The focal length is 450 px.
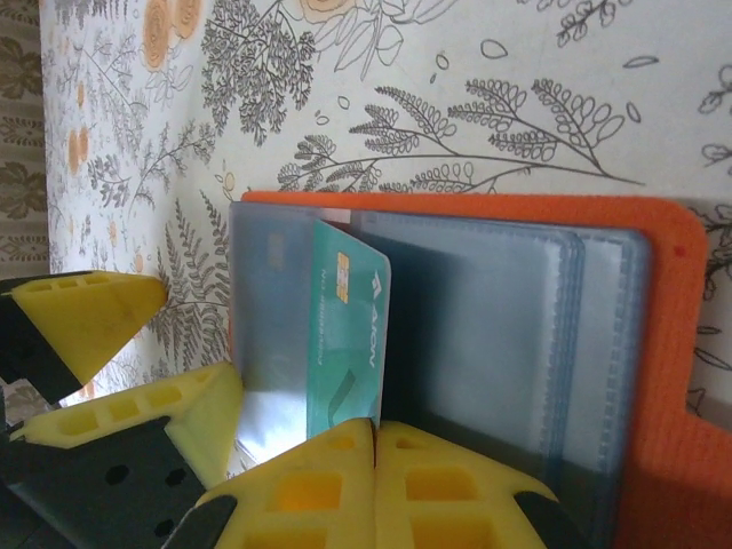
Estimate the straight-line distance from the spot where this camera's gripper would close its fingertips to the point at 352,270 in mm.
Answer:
38

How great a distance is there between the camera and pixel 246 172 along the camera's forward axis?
0.169m

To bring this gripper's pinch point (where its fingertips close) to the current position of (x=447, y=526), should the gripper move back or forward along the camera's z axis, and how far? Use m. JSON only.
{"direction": "back", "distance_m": 0.035}

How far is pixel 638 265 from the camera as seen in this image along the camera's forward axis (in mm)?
67

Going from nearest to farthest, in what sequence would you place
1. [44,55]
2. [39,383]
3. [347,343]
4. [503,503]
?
[503,503] → [347,343] → [39,383] → [44,55]

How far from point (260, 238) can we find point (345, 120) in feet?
0.156

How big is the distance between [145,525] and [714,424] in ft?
0.469

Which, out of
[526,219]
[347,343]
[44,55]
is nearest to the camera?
[526,219]

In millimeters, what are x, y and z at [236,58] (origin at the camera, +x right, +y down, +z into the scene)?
(-51, -82, 170)

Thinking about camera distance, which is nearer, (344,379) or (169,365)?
(344,379)

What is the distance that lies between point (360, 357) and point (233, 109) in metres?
0.121

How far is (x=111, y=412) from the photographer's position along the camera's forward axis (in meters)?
0.131

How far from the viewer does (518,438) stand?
0.266ft

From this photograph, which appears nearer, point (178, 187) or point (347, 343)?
point (347, 343)

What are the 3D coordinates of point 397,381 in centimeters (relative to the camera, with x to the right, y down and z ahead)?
(0.7, 2.5, 10.5)

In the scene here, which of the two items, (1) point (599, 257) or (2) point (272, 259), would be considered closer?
(1) point (599, 257)

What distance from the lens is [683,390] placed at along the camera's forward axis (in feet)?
0.220

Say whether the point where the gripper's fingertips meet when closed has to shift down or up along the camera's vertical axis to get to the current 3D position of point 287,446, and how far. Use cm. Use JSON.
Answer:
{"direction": "down", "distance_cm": 2.2}

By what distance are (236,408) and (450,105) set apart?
0.402 feet

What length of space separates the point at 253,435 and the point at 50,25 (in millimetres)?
479

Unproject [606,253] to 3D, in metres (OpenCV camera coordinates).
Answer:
(0.037, -0.003, 0.069)

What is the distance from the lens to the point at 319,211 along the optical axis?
123 millimetres

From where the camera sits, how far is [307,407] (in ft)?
0.436

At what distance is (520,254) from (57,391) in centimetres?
23.7

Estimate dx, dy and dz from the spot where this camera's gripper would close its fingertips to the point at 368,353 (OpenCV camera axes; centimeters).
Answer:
(-0.1, -1.8, 0.4)

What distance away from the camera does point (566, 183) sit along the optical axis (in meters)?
0.083

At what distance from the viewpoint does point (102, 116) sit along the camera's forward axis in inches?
12.30
